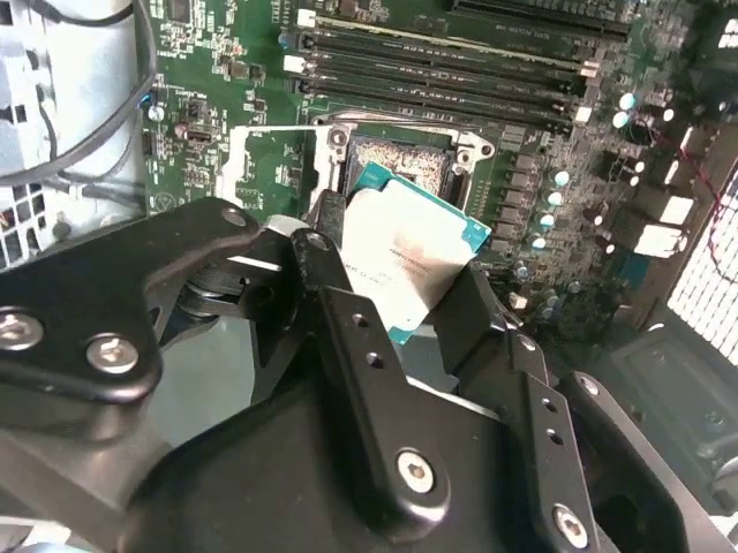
* **how much farther point (579, 100) is than the cpu @ (411, 245):** 90 millimeters
* **point (672, 302) → the cpu @ (411, 245) length:** 201 millimeters
* **the socket @ (399, 164) depth from viewpoint:** 256 millimeters
* **viewer distance to point (549, 271):** 294 millimeters
* **depth at point (148, 152):** 252 millimeters
* **point (672, 302) depth estimate:** 259 millimeters
* **point (427, 111) distance from lens:** 246 millimeters
* **point (168, 172) camera depth:** 261 millimeters
